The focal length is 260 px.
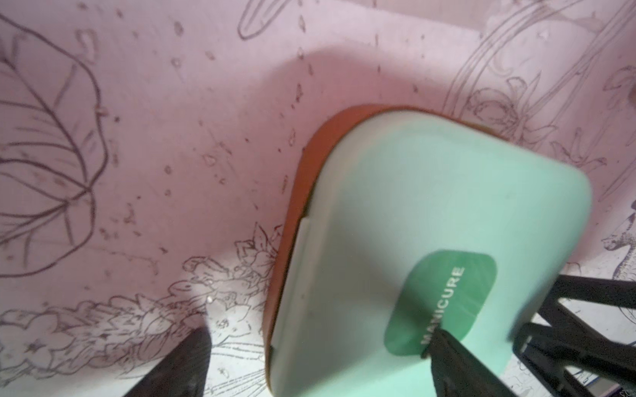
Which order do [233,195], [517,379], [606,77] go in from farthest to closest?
1. [517,379]
2. [606,77]
3. [233,195]

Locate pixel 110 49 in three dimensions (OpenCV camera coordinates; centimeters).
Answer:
(-4.9, -3.3, 6.2)

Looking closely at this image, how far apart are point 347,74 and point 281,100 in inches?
0.86

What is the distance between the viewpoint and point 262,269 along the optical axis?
0.094 metres

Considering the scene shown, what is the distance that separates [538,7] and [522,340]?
120mm

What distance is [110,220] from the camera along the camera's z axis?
2.92 inches

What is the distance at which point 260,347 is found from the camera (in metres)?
0.106

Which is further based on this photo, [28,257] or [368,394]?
[368,394]

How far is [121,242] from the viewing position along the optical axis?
0.253ft

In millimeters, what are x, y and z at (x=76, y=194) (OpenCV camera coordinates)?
(-65, -1, 70)

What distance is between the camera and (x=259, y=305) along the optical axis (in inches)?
3.89

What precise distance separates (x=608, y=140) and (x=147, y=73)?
19.9 cm

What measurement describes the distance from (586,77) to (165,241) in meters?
0.177

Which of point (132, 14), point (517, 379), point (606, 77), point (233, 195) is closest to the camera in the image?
point (132, 14)

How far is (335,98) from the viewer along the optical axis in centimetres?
8.1

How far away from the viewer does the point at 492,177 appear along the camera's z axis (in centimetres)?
7.3

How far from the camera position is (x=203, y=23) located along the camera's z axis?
0.214ft

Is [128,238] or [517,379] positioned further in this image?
[517,379]

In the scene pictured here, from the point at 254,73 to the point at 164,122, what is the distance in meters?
0.027

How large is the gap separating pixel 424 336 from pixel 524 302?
4.7cm

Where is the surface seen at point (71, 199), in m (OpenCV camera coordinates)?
(-0.066, 0.000, 0.070)

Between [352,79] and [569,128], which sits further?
[569,128]

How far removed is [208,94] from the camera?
71 millimetres
